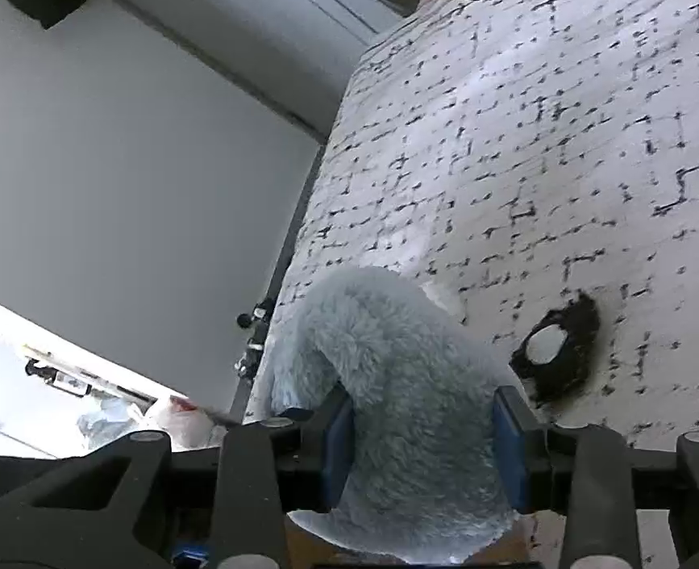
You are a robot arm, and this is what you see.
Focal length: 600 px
Out of the spot at (173, 96) and the spot at (534, 388), closest to the camera is the spot at (534, 388).
The range from the camera to the spot at (698, 398) is 0.25 meters.
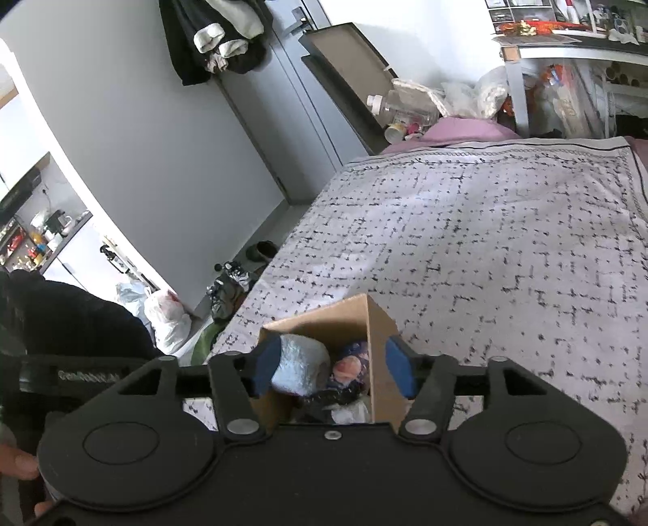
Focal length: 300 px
Out of the spot at (114, 234) and the spot at (279, 120), closest to the camera is the spot at (114, 234).
The range from the camera to the spot at (404, 224) is 0.53 meters.
